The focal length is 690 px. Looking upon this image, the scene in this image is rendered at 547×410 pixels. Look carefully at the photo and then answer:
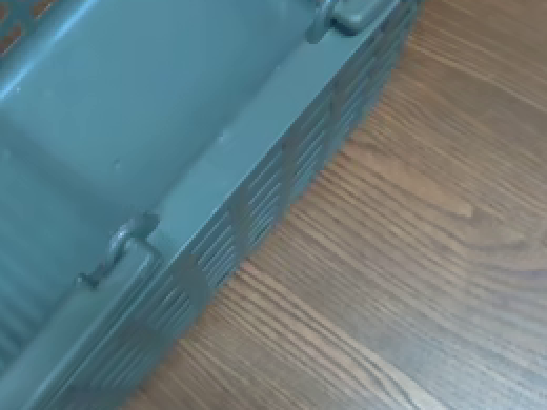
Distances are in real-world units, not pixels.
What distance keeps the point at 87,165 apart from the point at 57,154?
24mm

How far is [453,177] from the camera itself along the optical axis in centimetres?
49.2

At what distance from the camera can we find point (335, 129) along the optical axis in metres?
0.395

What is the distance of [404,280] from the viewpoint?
46.9 centimetres

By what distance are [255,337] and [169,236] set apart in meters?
0.273

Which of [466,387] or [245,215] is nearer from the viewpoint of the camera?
[245,215]

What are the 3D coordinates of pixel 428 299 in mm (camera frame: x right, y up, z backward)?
(103, -64, -464)

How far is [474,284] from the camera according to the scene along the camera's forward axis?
466mm

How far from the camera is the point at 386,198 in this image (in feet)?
1.603

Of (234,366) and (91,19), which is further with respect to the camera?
(91,19)

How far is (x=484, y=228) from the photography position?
47.9 centimetres

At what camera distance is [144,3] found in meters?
0.523

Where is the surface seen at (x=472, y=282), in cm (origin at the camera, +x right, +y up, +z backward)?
(13.2, -5.3, -46.7)

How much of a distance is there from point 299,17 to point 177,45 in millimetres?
92

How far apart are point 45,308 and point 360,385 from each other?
0.719 ft

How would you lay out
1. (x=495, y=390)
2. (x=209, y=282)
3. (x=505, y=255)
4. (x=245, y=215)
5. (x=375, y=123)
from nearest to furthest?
(x=245, y=215) → (x=209, y=282) → (x=495, y=390) → (x=505, y=255) → (x=375, y=123)

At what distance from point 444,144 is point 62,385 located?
37.2 centimetres

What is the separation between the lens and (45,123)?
497 mm

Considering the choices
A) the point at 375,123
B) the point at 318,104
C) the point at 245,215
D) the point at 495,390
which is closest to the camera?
the point at 318,104

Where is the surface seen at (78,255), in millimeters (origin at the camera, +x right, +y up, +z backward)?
(-136, -35, -468)

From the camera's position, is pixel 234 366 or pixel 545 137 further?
pixel 545 137

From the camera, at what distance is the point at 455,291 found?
46.5cm

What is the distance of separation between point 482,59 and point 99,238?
1.007 ft
